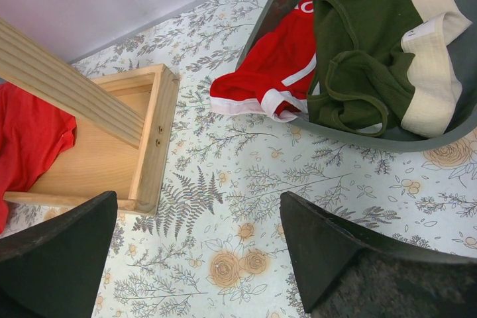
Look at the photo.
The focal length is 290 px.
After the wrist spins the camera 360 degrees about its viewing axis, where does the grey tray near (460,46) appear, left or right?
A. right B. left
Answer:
A
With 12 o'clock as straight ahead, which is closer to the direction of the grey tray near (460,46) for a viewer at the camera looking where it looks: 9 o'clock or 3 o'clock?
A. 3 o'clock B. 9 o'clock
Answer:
A
